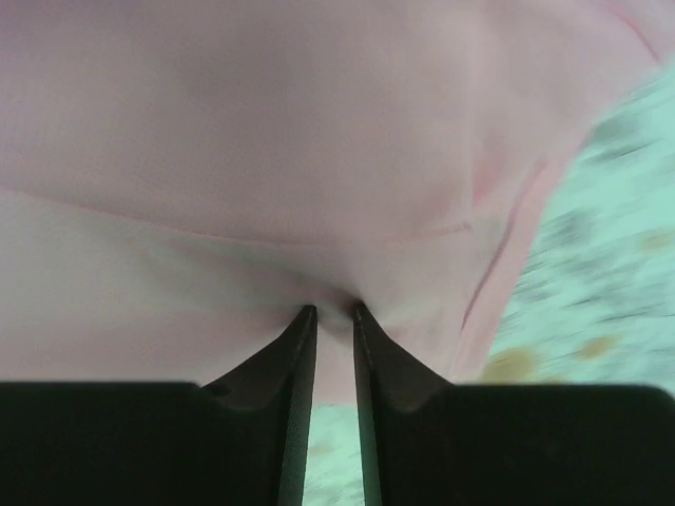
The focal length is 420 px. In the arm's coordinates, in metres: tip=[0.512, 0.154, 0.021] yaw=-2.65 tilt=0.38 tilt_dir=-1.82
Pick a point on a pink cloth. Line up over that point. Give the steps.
Pink cloth: at (222, 166)
Where the gripper would land: (330, 300)
Gap right in the picture ~ -0.030 m
Gap up in the picture ~ 0.056 m
Picture right, in the arm's axes = (cos(yaw), sin(yaw)) = (cos(-2.65), sin(-2.65)) = (-0.882, -0.472)
Picture up, in the arm's axes = (-sin(yaw), cos(yaw)) = (0.472, -0.882)
Move = gap right * picture right + gap up * picture up = -0.030 * (-0.882, -0.472) + 0.056 * (0.472, -0.882) = (0.053, -0.035) m
Target = tip + move = (0.512, 0.154) + (0.053, -0.035) = (0.565, 0.119) m
Length of the move = sqrt(0.053**2 + (-0.035)**2) = 0.064 m
Already lined up (within 0.02 m)? 0.064 >= 0.02, so no
